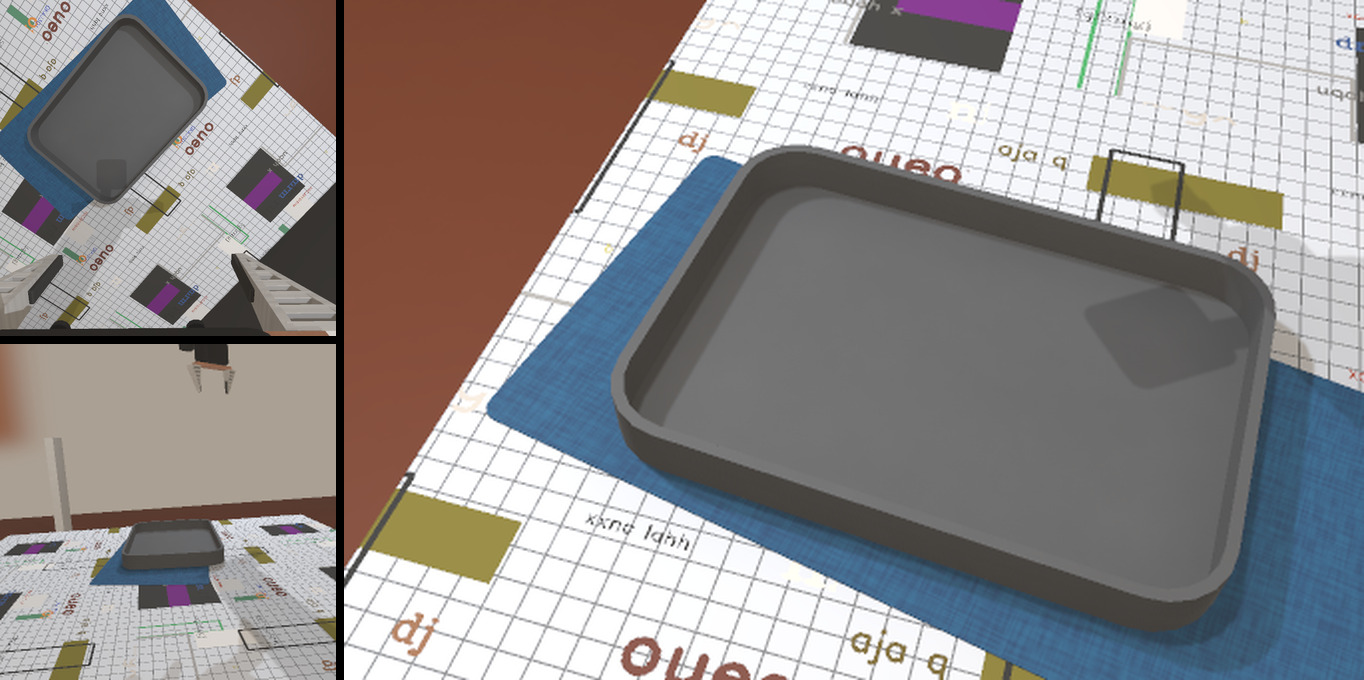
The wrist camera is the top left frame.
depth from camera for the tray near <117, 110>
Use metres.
That's 0.407 metres.
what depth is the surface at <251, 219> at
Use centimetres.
Maybe 45.7 centimetres.
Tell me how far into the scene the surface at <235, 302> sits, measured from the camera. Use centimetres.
61.2 centimetres, roughly.
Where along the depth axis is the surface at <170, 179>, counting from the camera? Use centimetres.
That's 43.8 centimetres.
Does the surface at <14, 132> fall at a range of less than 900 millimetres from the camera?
Yes.
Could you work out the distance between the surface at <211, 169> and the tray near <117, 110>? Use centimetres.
~20.3 centimetres
